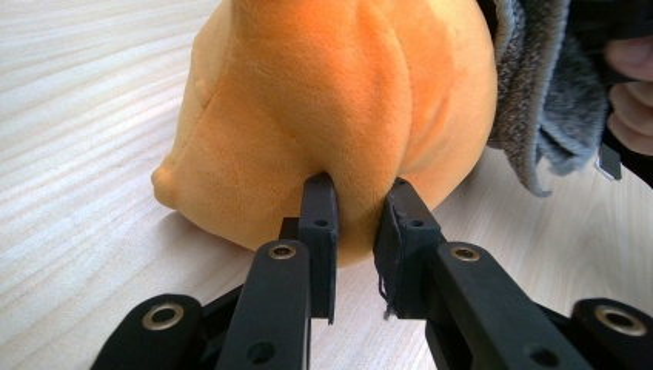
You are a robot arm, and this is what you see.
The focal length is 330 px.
The orange plush at (339, 116) to point (80, 94), how far? -> About 6.1 inches apart.
Based on this photo, what's the distance between point (456, 73) and point (154, 31)? -> Straight line: 7.6 inches.
Determine whether point (345, 119) is positioned at a distance of less than 2 inches from the camera. (yes/no) -> No
Which one's nearer, the orange plush at (339, 116) or point (80, 94)? -> the orange plush at (339, 116)
As seen in the photo, which lies farther from the camera: point (159, 265) or point (467, 224)? -> point (467, 224)
What's the camera depth reading for point (456, 73)? -> Estimated at 4.4 inches.
Of the two, point (154, 31) and point (48, 315), which is closest to the camera? -> Should be point (48, 315).
Measure how far point (48, 315) and point (467, 224) are from each other. -> I'd say 8.3 inches.
